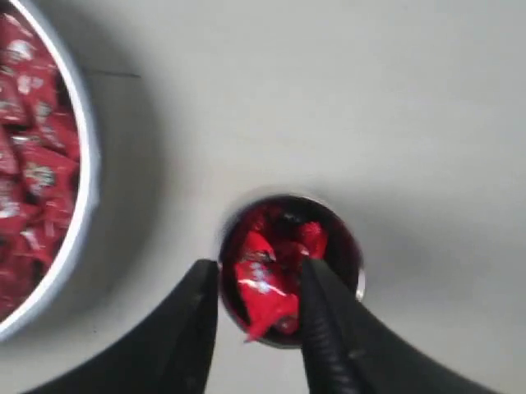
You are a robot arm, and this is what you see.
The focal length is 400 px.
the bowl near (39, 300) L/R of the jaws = left
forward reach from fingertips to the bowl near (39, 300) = 8 cm
